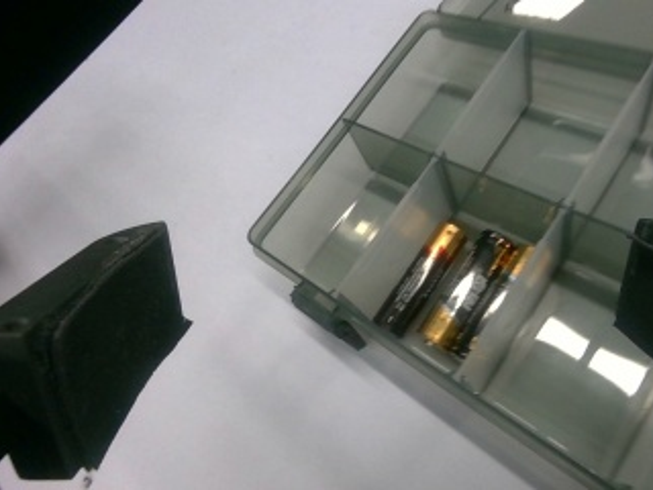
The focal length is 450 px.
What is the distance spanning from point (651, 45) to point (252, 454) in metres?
0.250

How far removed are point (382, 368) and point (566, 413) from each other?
6.7 cm

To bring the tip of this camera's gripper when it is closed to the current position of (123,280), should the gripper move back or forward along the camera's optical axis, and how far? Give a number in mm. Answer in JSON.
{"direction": "back", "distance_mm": 37}

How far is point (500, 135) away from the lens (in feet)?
0.628

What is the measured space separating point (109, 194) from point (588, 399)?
0.948ft

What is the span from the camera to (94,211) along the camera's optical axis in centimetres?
29.7

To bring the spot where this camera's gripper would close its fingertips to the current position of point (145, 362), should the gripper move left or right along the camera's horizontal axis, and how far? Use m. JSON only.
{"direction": "left", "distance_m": 0.050}

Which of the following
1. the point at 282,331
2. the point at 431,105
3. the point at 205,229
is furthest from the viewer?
the point at 205,229

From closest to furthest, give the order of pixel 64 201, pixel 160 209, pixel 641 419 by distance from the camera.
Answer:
pixel 641 419
pixel 160 209
pixel 64 201

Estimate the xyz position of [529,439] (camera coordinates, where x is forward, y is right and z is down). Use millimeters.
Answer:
(110, 53, 51)

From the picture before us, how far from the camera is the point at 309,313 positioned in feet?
0.556

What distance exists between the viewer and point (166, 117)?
12.25 inches

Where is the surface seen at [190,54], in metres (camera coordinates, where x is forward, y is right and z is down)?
(0.335, -0.099, -0.141)

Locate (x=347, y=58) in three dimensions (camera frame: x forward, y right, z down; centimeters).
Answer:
(26.5, 1.3, -11.2)

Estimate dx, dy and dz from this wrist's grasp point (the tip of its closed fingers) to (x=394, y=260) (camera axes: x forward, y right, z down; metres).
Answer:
(0.057, 0.008, -0.001)

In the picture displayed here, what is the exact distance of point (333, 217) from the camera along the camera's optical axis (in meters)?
0.213

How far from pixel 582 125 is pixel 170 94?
265mm

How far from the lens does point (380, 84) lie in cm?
18.9

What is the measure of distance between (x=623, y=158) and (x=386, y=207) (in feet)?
0.328

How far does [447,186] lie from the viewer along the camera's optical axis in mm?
171

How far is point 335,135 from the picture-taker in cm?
18.6

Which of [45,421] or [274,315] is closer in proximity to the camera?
[45,421]

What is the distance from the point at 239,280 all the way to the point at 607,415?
0.538 ft

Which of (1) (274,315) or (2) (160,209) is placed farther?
(2) (160,209)

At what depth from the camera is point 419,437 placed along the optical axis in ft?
0.523

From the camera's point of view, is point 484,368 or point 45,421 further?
point 484,368

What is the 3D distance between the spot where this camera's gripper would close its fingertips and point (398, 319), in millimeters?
66
